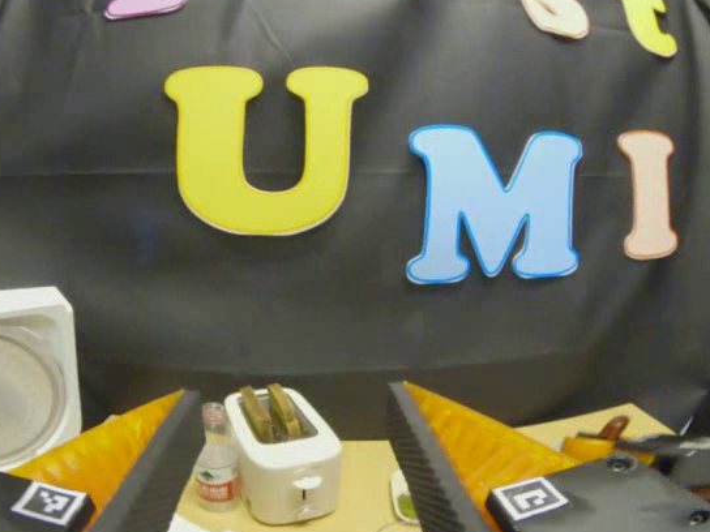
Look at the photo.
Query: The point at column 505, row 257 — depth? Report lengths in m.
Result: 0.791 metres
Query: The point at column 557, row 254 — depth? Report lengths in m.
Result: 0.802 metres
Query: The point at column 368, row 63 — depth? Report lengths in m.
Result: 0.699 metres
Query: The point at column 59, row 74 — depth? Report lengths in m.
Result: 0.612 metres
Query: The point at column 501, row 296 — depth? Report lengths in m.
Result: 0.805 metres
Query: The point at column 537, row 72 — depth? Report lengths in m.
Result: 0.737 metres
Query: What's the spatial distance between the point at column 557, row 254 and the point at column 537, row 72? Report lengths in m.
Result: 0.436 metres
